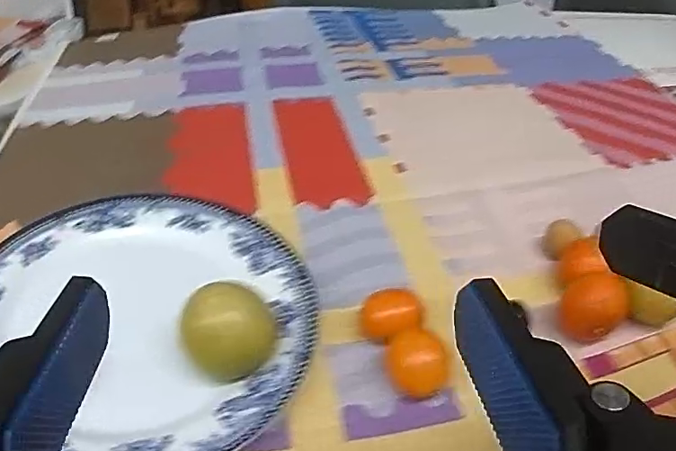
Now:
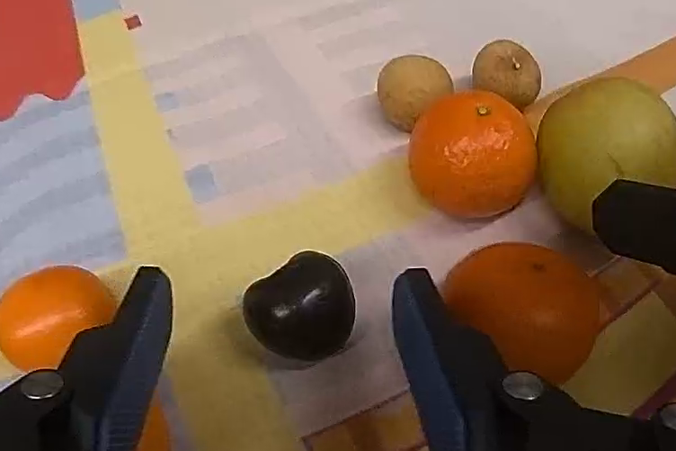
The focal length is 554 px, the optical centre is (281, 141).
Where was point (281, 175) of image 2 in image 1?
[493, 270]
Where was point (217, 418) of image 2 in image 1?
[463, 370]
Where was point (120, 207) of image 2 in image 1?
[409, 271]
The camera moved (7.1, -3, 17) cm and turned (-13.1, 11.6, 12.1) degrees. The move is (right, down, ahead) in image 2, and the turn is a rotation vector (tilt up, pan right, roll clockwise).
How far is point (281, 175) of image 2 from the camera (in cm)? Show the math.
Same point in image 1: (493, 270)
Lens distortion: too large to triangulate
Depth ≈ 18.5 cm
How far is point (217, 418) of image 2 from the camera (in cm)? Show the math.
Same point in image 1: (463, 370)
Lens distortion: too large to triangulate
Depth ≈ 12.7 cm
